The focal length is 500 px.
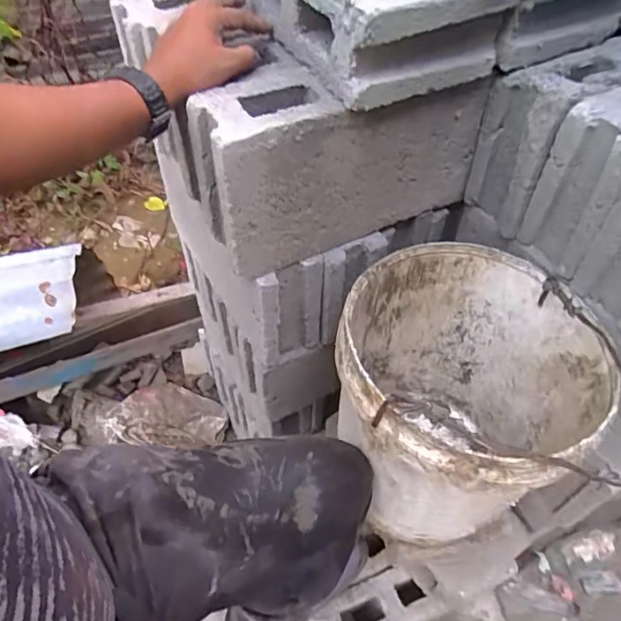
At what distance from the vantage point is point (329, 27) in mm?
471

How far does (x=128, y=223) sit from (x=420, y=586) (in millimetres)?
1315

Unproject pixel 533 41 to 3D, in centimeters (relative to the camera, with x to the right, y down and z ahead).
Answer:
(23.9, -28.9, 55.0)

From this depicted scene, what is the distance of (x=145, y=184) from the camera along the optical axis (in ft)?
5.637

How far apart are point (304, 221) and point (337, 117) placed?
0.128 meters

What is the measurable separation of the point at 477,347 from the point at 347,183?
34.8 cm

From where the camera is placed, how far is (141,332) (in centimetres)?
136.3

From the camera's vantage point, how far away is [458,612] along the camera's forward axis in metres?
1.207

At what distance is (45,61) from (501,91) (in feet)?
4.689

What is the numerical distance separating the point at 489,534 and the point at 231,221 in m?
0.635

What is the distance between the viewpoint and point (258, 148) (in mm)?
482

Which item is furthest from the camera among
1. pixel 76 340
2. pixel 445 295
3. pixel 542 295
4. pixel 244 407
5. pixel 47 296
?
pixel 76 340

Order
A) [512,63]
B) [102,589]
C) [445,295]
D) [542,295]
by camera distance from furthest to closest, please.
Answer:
[445,295], [542,295], [512,63], [102,589]

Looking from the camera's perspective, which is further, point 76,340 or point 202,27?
point 76,340

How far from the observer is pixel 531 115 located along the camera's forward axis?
0.548 m

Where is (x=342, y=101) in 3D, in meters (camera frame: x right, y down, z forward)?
(0.032, -0.207, 0.501)

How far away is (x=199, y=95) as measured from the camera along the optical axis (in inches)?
19.76

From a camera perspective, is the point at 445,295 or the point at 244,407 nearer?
the point at 445,295

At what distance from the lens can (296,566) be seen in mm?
594

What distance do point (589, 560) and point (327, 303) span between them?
3.441 ft

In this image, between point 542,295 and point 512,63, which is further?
point 542,295

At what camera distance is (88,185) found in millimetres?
1638

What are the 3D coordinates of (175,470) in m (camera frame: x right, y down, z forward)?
(-0.144, 0.172, 0.529)
